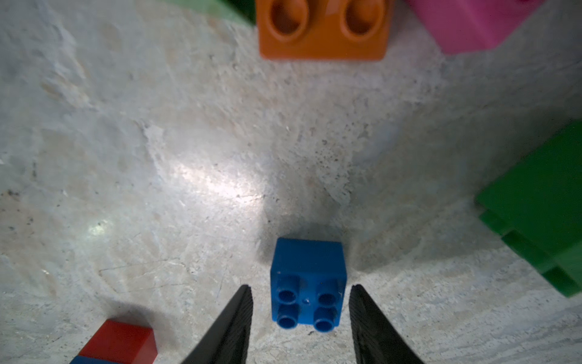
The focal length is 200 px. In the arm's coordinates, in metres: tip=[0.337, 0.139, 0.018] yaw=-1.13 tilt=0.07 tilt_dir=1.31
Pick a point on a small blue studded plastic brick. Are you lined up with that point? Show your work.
Small blue studded plastic brick: pixel (308, 268)
Where the gripper would land: (297, 296)
Gap right in the picture ≈ 0.005 m
Gap up in the picture ≈ 0.018 m
Picture right, in the arm's axes = (cos(yaw), sin(yaw)) = (cos(-1.13), sin(-1.13)) = (0.427, -0.904)
Picture up, in the arm's axes = (-sin(yaw), cos(yaw)) = (0.904, 0.427)
Move = gap right × picture right + gap up × picture up = 0.005 × (0.427, -0.904) + 0.018 × (0.904, 0.427) = (0.018, 0.003) m
Goal = tip + move = (0.337, 0.139) + (0.018, 0.003) = (0.355, 0.142) m
Length of the move = √(0.018² + 0.003²) = 0.018 m
Lined up (within 0.02 m)? 0.018 < 0.02, so yes
